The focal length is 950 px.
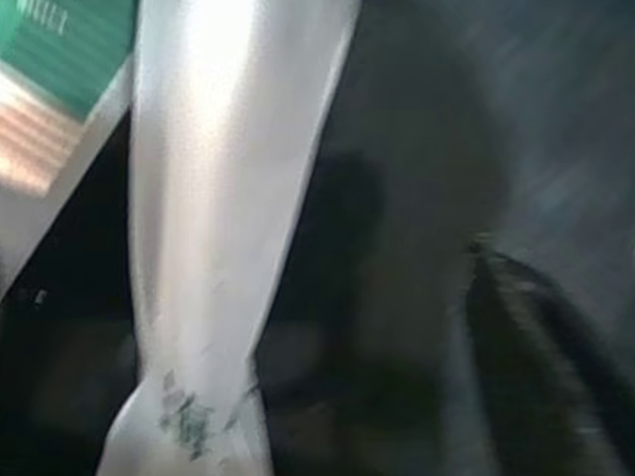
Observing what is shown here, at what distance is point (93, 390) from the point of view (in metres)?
0.164

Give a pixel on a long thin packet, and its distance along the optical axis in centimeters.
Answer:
(227, 120), 14.4 centimeters

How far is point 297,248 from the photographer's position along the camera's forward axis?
168mm

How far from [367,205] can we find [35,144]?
0.058 metres

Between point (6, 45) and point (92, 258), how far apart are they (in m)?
0.038

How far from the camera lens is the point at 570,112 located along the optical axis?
17.1 cm

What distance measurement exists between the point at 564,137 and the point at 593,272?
0.081ft

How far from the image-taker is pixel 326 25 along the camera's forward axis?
0.146 metres

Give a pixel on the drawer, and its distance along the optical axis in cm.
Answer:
[621,120], 17.2 cm

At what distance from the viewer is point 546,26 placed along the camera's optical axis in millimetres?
167

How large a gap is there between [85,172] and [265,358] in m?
0.046

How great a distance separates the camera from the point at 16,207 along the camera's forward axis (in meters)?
0.151

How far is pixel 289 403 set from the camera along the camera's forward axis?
17.2 centimetres

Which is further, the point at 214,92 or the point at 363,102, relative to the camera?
the point at 363,102

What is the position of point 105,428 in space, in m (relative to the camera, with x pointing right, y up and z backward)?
(-0.038, -0.034, -0.166)

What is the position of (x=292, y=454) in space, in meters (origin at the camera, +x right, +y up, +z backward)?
(-0.005, -0.040, -0.173)

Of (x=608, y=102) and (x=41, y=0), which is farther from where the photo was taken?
(x=608, y=102)

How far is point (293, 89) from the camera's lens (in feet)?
0.483

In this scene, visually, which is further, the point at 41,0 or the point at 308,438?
the point at 308,438
